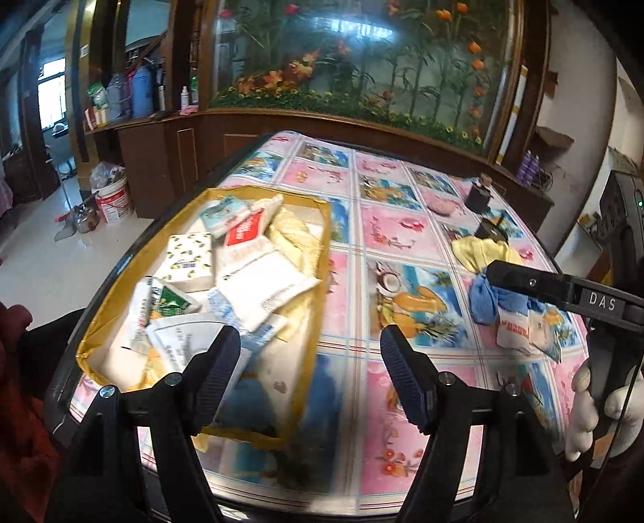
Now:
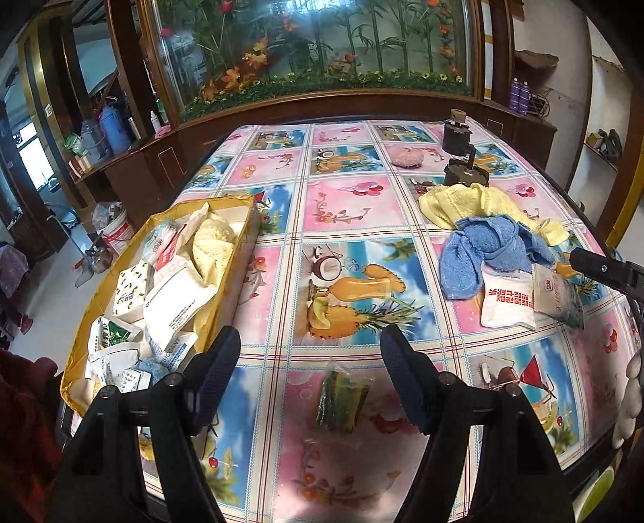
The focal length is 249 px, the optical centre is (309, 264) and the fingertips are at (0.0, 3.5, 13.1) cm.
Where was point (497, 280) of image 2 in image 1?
[507, 315]
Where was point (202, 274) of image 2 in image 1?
[292, 261]
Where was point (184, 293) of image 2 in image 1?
[281, 276]
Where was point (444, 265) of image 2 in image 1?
[472, 297]
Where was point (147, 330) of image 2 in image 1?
[216, 305]
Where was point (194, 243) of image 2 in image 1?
[274, 229]
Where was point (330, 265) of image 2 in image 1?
[391, 280]
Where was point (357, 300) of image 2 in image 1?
[415, 312]
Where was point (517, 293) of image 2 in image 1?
[519, 327]
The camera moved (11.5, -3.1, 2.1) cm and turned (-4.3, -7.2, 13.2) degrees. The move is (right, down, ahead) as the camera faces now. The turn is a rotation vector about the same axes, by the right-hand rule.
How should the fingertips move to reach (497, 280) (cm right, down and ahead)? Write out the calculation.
Match in image 1: (507, 315)
Lens distortion: too large to triangulate
Depth by eye: about 20.0 cm
Right of the camera: about 19.1 cm
Down from the camera: about 1.7 cm
Offset = (right, down, depth) - fingertips = (19.1, 1.7, 20.0) - (0.0, 3.5, 13.1) = (19.1, -1.8, 6.9) cm
If I closed now, would that point be between the fingertips? no
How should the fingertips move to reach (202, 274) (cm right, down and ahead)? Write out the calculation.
Match in image 1: (292, 261)
Lens distortion: small
With the camera's turn undone = (292, 261) rotated by (4.3, 7.2, -13.2) degrees = (321, 243)
Parallax in x = 321 - 202 = 119 px
Pixels from centre = 321 - 309 = 12 px
Depth = (focal length * move right - pixels from centre * move ahead) / parallax = (249 * 11.5 - 12 * 2.1) / 119 = (2863.5 - 25.2) / 119 = 2838.3 / 119 = 23.9 cm
Right of the camera: about -11.0 cm
Down from the camera: about 1.1 cm
Offset = (right, down, depth) - fingertips = (-11.0, 1.1, 23.9) - (0.0, 3.5, 13.1) = (-11.0, -2.4, 10.8) cm
If I closed now, would that point be between the fingertips? no
